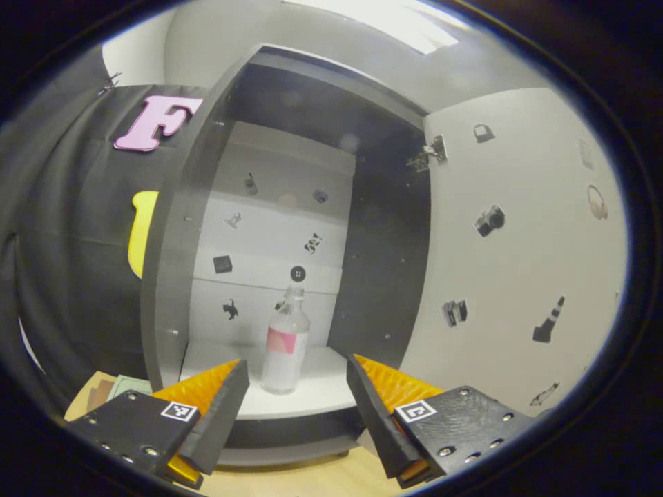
Which is closer to where the photo was taken from, the spot at pixel (407,140) or the spot at pixel (260,166)?
the spot at pixel (407,140)
What's the depth of the spot at pixel (342,367) in this frame?
~43.7 cm
Give me the direct distance from the spot at pixel (260,166) to the spot at pixel (444,163).
~41.7 cm
Is the spot at pixel (248,220) less than 90 cm out from the lens? True or false?
true
